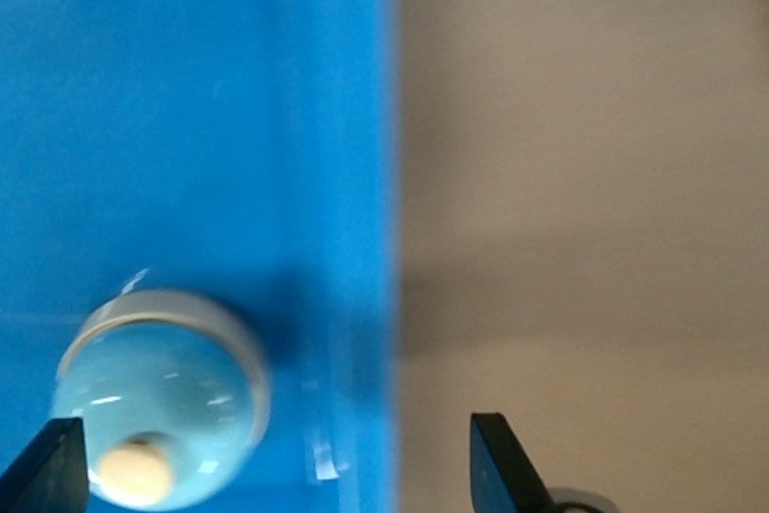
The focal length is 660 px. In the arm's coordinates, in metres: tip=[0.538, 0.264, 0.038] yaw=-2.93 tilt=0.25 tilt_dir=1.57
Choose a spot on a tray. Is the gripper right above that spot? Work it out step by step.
Tray: pixel (334, 2)
Going straight down, the gripper lands at: (291, 337)
Error right in the picture ≈ 0.015 m
Error up in the picture ≈ 0.102 m
Picture right, in the arm's axes = (cos(yaw), sin(yaw)) = (cos(-2.93), sin(-2.93)) = (-0.978, -0.210)
Picture up, in the arm's axes = (-sin(yaw), cos(yaw)) = (0.210, -0.978)
Move = error right * picture right + error up * picture up = 0.015 * (-0.978, -0.210) + 0.102 * (0.210, -0.978) = (0.007, -0.103) m
Goal = tip + move = (0.538, 0.264) + (0.007, -0.103) = (0.545, 0.161) m
Length of the move = sqrt(0.007^2 + (-0.103)^2) = 0.103 m
Lined up (within 0.02 m)? 0.103 >= 0.02, so no
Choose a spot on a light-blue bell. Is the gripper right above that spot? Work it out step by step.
Light-blue bell: pixel (162, 394)
Going straight down, the gripper lands at: (291, 337)
Error right in the picture ≈ -0.031 m
Error up in the picture ≈ 0.004 m
Picture right, in the arm's axes = (cos(yaw), sin(yaw)) = (cos(-2.93), sin(-2.93)) = (-0.978, -0.210)
Picture up, in the arm's axes = (-sin(yaw), cos(yaw)) = (0.210, -0.978)
Move = error right * picture right + error up * picture up = -0.031 * (-0.978, -0.210) + 0.004 * (0.210, -0.978) = (0.031, 0.003) m
Goal = tip + move = (0.538, 0.264) + (0.031, 0.003) = (0.569, 0.267) m
Length of the move = sqrt(0.031^2 + 0.003^2) = 0.031 m
Lined up (within 0.02 m)? 0.031 >= 0.02, so no
